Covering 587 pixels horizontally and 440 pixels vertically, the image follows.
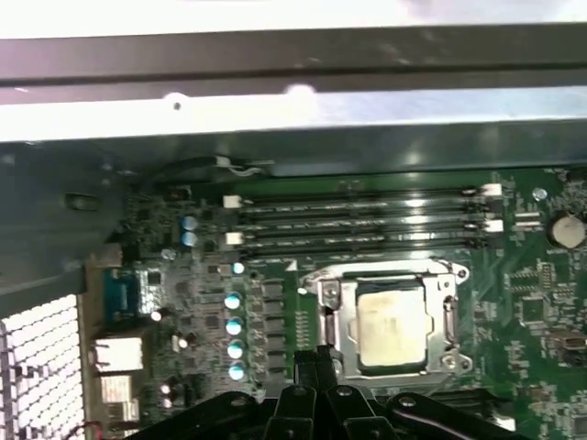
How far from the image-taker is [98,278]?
19.6cm

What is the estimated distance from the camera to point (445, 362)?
8.49 inches

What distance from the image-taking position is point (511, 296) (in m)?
0.22

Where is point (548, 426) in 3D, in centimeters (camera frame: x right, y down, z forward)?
(16.0, 12.7, 22.5)

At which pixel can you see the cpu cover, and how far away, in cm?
[443, 295], 21.6 cm

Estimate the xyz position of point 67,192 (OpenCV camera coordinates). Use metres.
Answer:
(-0.077, -0.011, 0.124)

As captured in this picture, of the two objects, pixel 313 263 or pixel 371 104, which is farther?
pixel 313 263

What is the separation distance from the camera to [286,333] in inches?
8.58

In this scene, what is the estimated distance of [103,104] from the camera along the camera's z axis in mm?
67

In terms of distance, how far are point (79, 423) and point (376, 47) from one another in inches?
8.07

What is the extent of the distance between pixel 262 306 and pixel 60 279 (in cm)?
10.3

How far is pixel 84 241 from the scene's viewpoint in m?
0.15

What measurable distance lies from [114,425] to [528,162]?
0.925ft

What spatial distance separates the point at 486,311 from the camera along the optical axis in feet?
0.73

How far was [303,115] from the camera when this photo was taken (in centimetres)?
6.9

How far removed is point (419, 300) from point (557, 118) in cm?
15.8

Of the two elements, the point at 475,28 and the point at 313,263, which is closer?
the point at 475,28
